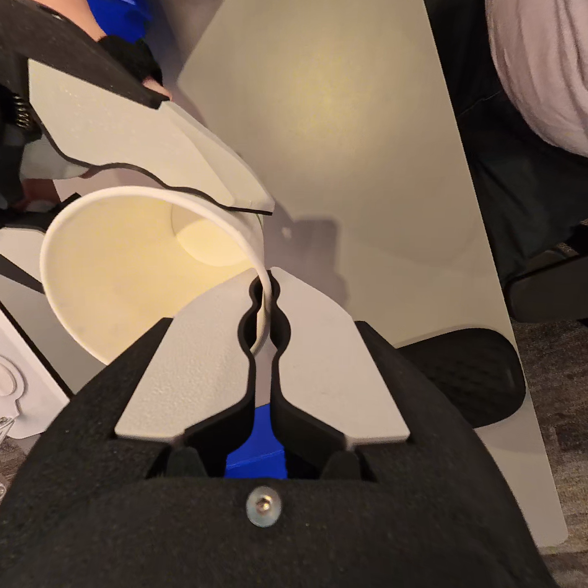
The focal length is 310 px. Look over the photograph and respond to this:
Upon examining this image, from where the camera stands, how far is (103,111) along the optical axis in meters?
0.10

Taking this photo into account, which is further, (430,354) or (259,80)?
(430,354)

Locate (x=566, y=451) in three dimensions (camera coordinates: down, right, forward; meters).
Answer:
(0.627, 1.076, 1.342)

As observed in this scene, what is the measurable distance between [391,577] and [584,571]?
2413mm

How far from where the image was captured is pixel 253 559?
44mm

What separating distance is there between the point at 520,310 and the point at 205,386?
0.51m

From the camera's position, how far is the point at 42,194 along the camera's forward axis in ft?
0.48

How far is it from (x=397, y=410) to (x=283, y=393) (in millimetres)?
26

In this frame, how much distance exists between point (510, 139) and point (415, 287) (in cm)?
23.1

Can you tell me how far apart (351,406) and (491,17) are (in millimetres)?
457

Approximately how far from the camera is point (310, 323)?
9.6 cm

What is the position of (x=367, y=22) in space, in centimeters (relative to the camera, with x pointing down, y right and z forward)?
(-23.0, 6.1, 26.4)

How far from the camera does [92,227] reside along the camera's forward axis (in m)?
0.12

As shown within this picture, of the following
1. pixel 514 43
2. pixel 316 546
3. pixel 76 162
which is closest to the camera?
pixel 316 546

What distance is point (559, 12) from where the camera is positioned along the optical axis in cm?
27.9

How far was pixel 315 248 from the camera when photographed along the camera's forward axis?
339mm

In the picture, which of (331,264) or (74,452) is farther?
(331,264)

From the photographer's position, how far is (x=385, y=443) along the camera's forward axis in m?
0.07

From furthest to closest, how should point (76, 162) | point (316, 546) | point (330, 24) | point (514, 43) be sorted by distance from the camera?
point (514, 43), point (330, 24), point (76, 162), point (316, 546)

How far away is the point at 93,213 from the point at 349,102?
26.1 centimetres

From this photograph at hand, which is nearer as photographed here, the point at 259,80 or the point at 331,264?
the point at 259,80

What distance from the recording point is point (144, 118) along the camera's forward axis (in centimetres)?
10.0

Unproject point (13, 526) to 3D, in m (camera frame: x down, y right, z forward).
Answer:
(0.038, -0.045, 0.046)
